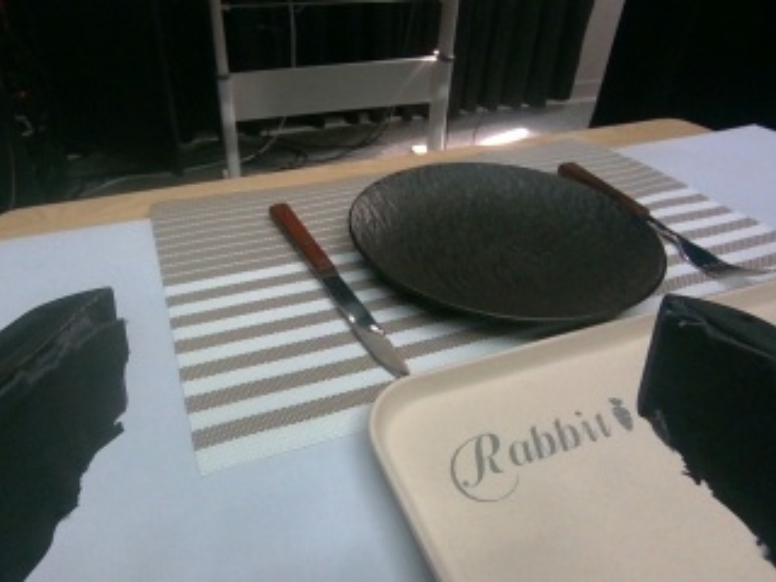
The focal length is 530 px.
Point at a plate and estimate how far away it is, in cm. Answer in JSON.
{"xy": [493, 238], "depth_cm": 37.7}
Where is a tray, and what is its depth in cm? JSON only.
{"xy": [544, 491], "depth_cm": 22.2}
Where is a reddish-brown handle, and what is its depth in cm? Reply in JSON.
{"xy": [284, 217], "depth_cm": 40.1}
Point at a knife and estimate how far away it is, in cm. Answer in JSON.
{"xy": [369, 333], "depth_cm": 30.4}
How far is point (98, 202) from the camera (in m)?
0.485
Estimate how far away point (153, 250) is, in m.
0.381
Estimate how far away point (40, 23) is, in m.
1.627
